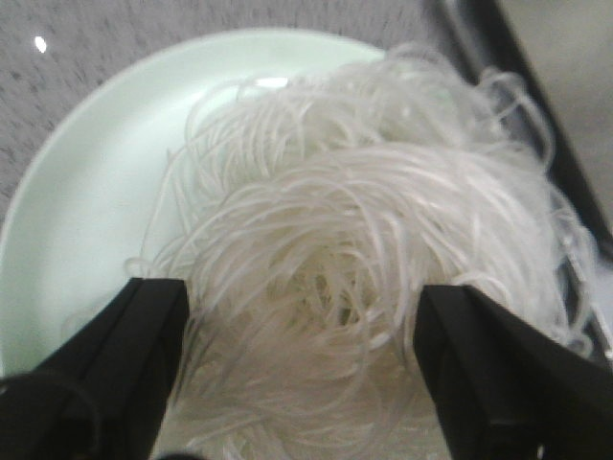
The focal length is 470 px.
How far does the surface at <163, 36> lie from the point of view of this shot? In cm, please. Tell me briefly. 19.2 cm.
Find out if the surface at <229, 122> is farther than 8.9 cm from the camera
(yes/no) Yes
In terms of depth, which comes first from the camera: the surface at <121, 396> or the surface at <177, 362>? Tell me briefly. The surface at <121, 396> is nearer the lens.
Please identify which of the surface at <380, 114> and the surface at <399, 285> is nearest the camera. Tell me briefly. The surface at <399, 285>.
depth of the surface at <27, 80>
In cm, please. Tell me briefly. Looks like 17.9 cm.
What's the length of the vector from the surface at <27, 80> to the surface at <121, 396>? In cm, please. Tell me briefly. Around 15.4 cm, point to point.
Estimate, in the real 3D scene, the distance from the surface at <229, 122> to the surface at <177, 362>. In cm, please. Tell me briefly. Roughly 9.5 cm.
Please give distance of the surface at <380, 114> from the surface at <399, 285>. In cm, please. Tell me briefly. 6.1 cm or so.
